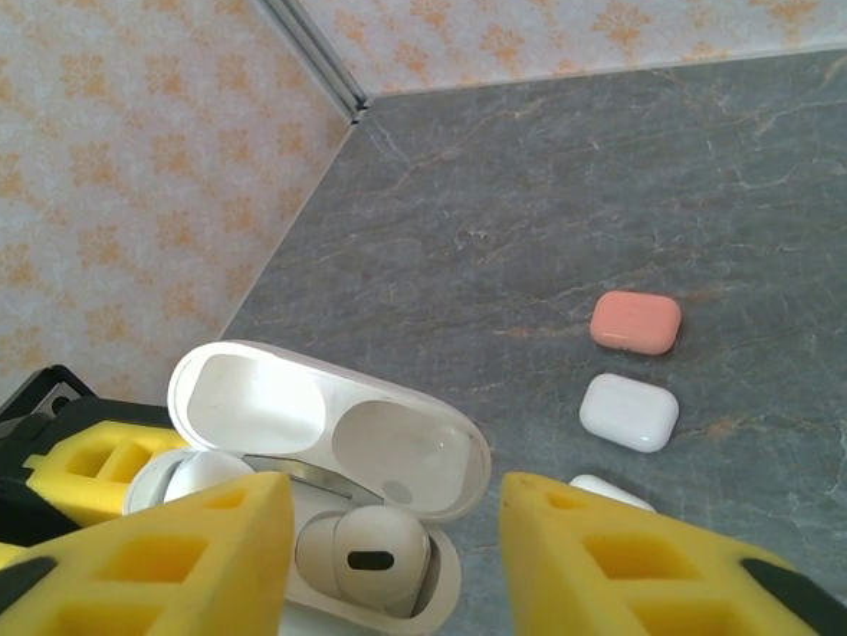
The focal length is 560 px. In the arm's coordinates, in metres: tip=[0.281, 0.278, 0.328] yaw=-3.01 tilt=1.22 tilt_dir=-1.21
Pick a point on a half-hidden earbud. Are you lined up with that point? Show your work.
Half-hidden earbud: pixel (365, 557)
Going straight down, the gripper lands at: (402, 502)
Offset right in the image ≈ -0.006 m
Offset up in the image ≈ -0.008 m
Image right, in the arm's axes = (cos(yaw), sin(yaw)) = (cos(-3.01), sin(-3.01)) = (-0.991, -0.131)
Image up, in the arm's axes = (-sin(yaw), cos(yaw)) = (0.131, -0.991)
Move = offset right × image right + offset up × image up = -0.006 × (-0.991, -0.131) + (-0.008) × (0.131, -0.991) = (0.005, 0.009) m
Goal = tip + move = (0.281, 0.278) + (0.005, 0.009) = (0.286, 0.287) m
Length of the move = √(0.005² + 0.009²) = 0.010 m
Lined up (within 0.02 m)? 0.010 < 0.02, so yes
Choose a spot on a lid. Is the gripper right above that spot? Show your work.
Lid: pixel (245, 397)
Going straight down, the gripper lands at: (402, 502)
Offset right in the image ≈ -0.023 m
Offset up in the image ≈ 0.018 m
Image right, in the arm's axes = (cos(yaw), sin(yaw)) = (cos(-3.01), sin(-3.01)) = (-0.991, -0.131)
Image up, in the arm's axes = (-sin(yaw), cos(yaw)) = (0.131, -0.991)
Move = offset right × image right + offset up × image up = -0.023 × (-0.991, -0.131) + 0.018 × (0.131, -0.991) = (0.025, -0.015) m
Goal = tip + move = (0.281, 0.278) + (0.025, -0.015) = (0.306, 0.263) m
Length of the move = √(0.025² + (-0.015)²) = 0.029 m
Lined up (within 0.02 m)? 0.029 ≥ 0.02, so no
